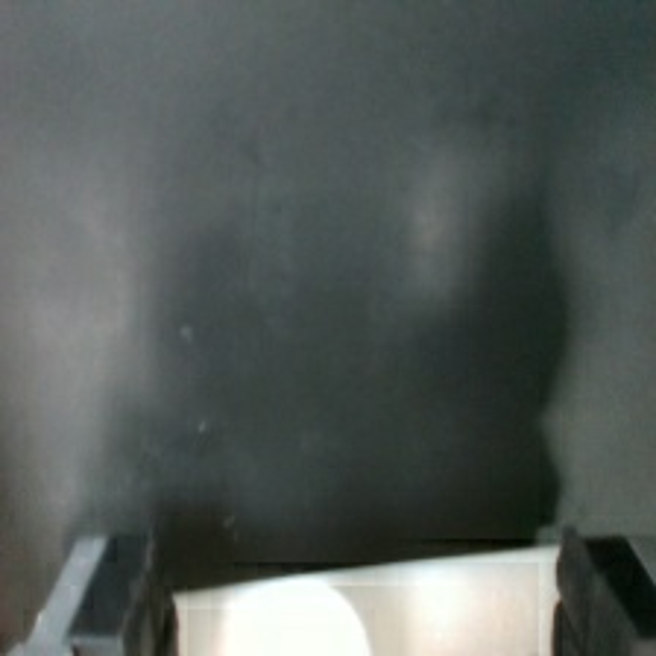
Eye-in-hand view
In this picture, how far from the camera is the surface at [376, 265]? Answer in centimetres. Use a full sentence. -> The range from the camera to the surface at [376, 265] is 7.9 centimeters.
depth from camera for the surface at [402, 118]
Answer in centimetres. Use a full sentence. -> The distance between the lens and the surface at [402, 118] is 7.1 centimeters.
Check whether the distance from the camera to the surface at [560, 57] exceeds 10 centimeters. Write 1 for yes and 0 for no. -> 0
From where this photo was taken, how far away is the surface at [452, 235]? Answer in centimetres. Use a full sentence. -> The estimated depth of the surface at [452, 235] from the camera is 7.8 centimeters.
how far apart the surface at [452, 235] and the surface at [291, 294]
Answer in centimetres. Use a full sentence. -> In the real scene, the surface at [452, 235] and the surface at [291, 294] are separated by 2.8 centimeters, point to point.
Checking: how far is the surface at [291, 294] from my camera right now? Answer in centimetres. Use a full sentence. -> The surface at [291, 294] sits 8.0 centimeters from the camera.
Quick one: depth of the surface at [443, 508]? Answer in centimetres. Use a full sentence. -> By my estimate, the surface at [443, 508] is 9.9 centimeters from the camera.
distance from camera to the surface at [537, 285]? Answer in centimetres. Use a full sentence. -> From where the picture was taken, the surface at [537, 285] is about 8.3 centimeters away.
